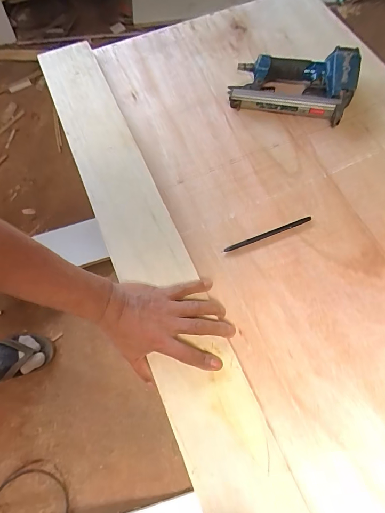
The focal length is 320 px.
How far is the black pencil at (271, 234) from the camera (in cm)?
45.1
